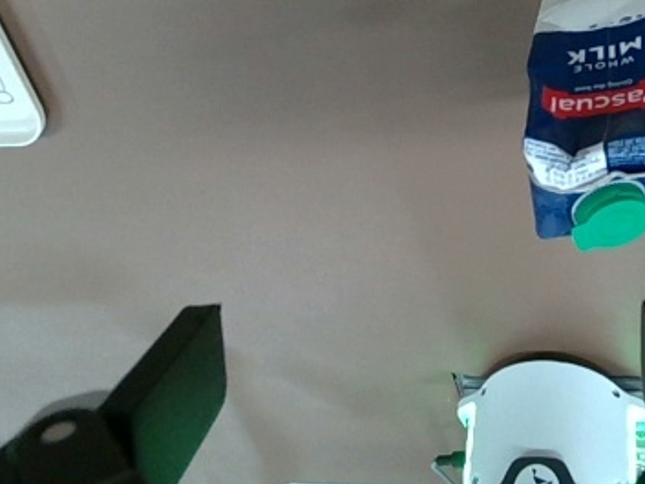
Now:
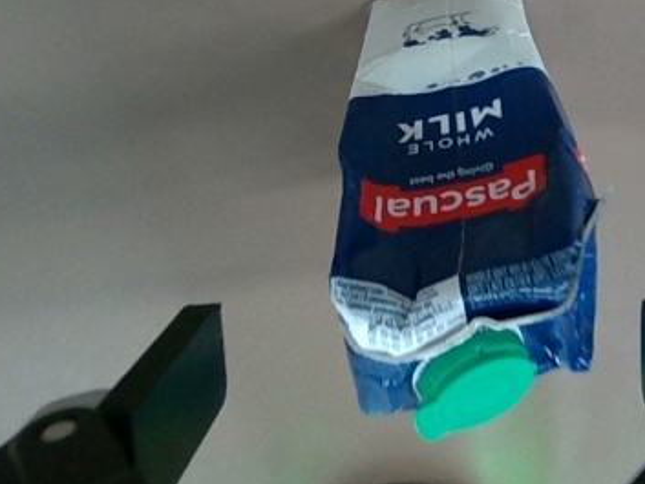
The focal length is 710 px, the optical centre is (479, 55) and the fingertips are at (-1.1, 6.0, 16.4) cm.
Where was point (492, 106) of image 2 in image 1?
[635, 41]
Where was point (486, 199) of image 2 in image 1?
[626, 102]
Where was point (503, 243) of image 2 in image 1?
[633, 127]
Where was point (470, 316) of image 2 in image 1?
[609, 169]
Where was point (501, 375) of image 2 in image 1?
[629, 212]
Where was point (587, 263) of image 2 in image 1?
out of view
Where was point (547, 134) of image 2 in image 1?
out of view
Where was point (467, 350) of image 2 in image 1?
[607, 192]
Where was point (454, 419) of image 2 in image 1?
[598, 239]
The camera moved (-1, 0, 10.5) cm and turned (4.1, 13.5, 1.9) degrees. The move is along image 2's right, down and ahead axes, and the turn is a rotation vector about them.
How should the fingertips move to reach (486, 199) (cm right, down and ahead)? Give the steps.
In image 1: (626, 102)
Lens distortion: small
With the camera's turn undone = (626, 102) rotated by (-4.1, -13.5, -1.9) degrees = (459, 150)
Disparity in y = 150 - 199 = -49 px
Pixels from centre = 150 - 55 = 95 px
Depth = (focal length * move down - pixels from centre * move ahead) / disparity = (710 * 0 - 95 * 10.5) / (-49) = (0 - 997.5) / (-49) = -997.5 / (-49) = 20.4 cm
Right of the camera = (x - centre x) * depth / focal length = (486 - 479) * 20.4 / 710 = 0.2 cm
Down from the camera = (y - centre y) * depth / focal length = (199 - 55) * 20.4 / 710 = 4.1 cm
From the fingertips = (right, down, depth) - fingertips = (0.2, 4.1, 20.4) - (-1.1, 6.0, 16.4) = (1.3, -1.9, 4.0) cm
Is that point where the fingertips would close? no
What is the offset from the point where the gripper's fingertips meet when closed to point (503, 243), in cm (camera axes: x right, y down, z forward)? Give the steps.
In image 1: (633, 127)
Lens distortion: small
With the camera's turn undone = (633, 127) rotated by (-4.1, -13.5, -1.9) degrees = (467, 174)
Disparity in y = 174 - 243 = -69 px
Pixels from centre = 174 - 55 = 119 px
Depth = (focal length * move down - pixels from centre * move ahead) / disparity = (710 * 0 - 119 * 10.5) / (-69) = (0 - 1249.5) / (-69) = -1249.5 / (-69) = 18.1 cm
Right of the camera = (x - centre x) * depth / focal length = (503 - 479) * 18.1 / 710 = 0.6 cm
Down from the camera = (y - centre y) * depth / focal length = (243 - 55) * 18.1 / 710 = 4.8 cm
From the fingertips = (right, down, depth) - fingertips = (0.6, 4.8, 18.1) - (-1.1, 6.0, 16.4) = (1.7, -1.2, 1.7) cm
Is that point where the fingertips would close? no
